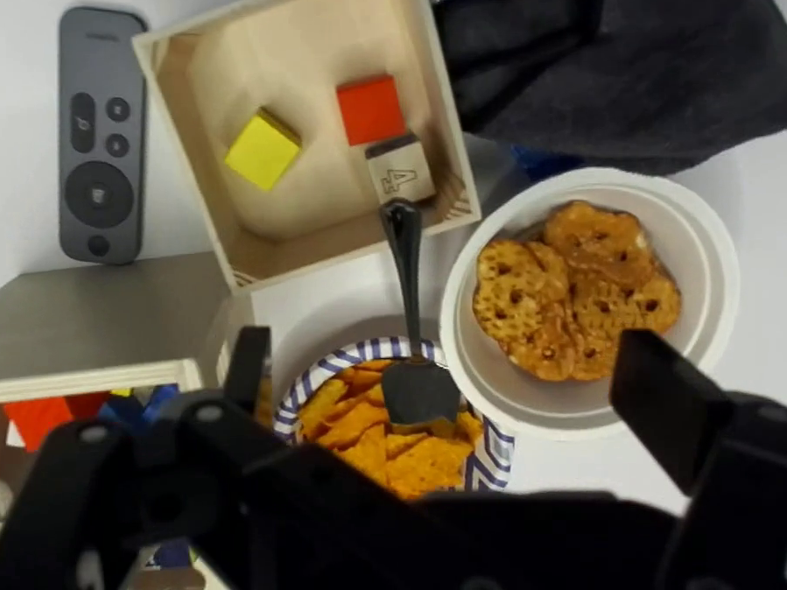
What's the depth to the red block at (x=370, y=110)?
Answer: Around 32.6 cm.
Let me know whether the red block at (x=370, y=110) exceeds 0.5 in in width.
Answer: yep
